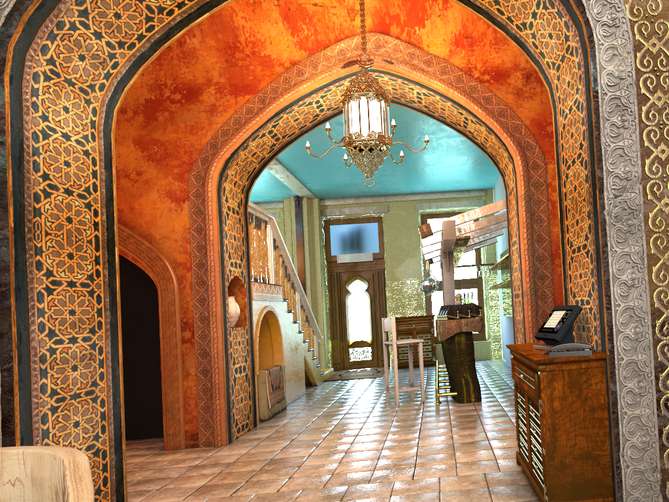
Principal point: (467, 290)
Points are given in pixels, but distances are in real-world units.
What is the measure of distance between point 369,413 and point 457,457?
9.76 feet

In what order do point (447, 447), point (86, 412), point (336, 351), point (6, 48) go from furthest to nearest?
1. point (336, 351)
2. point (447, 447)
3. point (86, 412)
4. point (6, 48)

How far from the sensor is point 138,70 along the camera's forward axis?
14.7ft

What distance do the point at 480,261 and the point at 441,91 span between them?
813 centimetres

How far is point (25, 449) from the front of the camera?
114cm

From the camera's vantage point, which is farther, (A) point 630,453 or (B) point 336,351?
(B) point 336,351

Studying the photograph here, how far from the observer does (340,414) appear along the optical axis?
798 centimetres

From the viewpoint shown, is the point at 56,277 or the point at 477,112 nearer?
the point at 56,277

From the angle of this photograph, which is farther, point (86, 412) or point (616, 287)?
point (86, 412)

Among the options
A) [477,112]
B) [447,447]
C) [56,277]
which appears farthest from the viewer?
[477,112]

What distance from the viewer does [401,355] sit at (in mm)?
13789

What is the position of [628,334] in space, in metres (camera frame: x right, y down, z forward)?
(0.99, 0.27, 3.41)

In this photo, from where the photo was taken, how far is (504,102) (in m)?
6.77

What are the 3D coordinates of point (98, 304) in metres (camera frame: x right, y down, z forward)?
(-2.77, 0.10, 4.16)

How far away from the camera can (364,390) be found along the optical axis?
33.7ft

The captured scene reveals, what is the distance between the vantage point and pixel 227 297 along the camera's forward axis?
672 centimetres

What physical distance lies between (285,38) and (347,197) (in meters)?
7.89

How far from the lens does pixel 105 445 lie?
415 cm

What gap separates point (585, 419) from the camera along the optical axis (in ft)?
11.7

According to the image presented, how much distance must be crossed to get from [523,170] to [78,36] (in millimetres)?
4407

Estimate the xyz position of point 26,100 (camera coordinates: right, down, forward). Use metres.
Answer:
(-2.82, -1.20, 3.52)

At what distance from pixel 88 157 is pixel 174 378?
3.08 m

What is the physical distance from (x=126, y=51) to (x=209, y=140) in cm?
235
